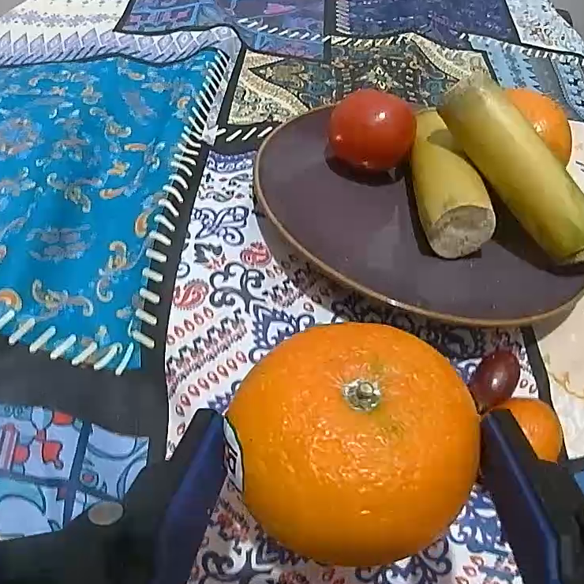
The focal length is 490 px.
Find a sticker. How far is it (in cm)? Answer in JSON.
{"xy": [230, 433], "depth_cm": 10.2}
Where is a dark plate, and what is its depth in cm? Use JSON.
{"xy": [357, 226], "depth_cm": 24.5}
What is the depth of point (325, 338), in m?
0.114
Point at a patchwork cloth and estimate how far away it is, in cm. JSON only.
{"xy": [28, 263], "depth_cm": 18.4}
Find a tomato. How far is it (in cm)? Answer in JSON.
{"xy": [370, 124], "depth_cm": 25.2}
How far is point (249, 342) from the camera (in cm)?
19.7
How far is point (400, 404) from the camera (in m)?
0.100
